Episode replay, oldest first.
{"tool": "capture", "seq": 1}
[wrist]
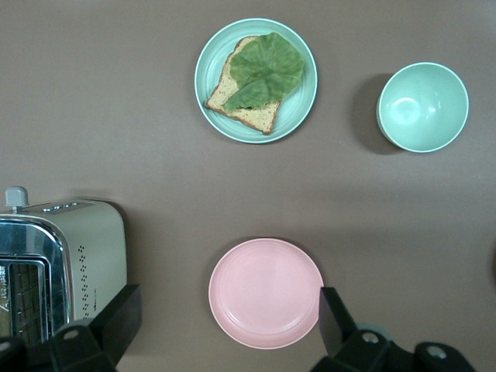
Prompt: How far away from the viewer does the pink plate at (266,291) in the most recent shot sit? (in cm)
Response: about 53.9 centimeters

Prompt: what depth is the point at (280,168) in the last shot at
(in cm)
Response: about 51.9 centimeters

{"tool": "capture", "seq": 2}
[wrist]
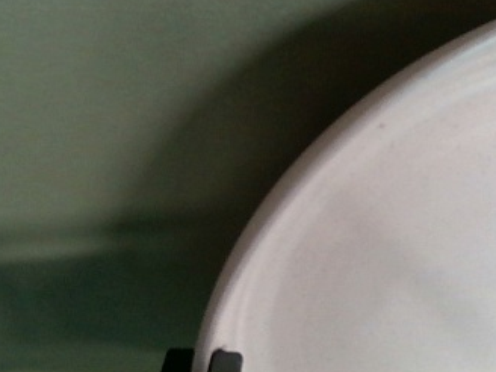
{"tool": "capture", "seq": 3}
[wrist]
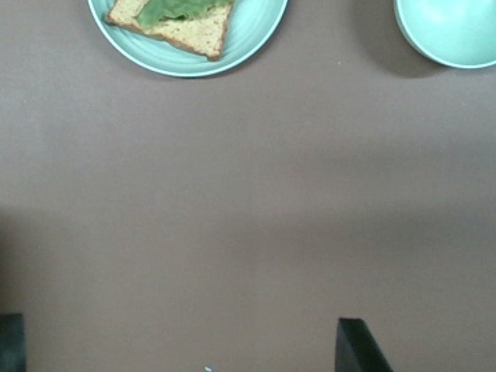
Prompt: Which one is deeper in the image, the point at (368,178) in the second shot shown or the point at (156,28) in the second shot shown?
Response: the point at (368,178) in the second shot shown

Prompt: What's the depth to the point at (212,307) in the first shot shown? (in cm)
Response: about 52.8 centimeters

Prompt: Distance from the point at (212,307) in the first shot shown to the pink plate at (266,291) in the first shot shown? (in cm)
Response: about 10.0 centimeters

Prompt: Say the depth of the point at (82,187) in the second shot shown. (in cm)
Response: about 13.8 centimeters

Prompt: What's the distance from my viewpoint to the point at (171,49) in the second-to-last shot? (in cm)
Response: about 12.5 centimeters

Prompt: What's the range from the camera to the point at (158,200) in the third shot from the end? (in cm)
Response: about 53.1 centimeters

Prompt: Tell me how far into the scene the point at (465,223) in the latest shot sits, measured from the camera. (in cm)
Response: about 56.1 centimeters

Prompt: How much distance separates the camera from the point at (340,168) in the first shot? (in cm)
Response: about 51.6 centimeters

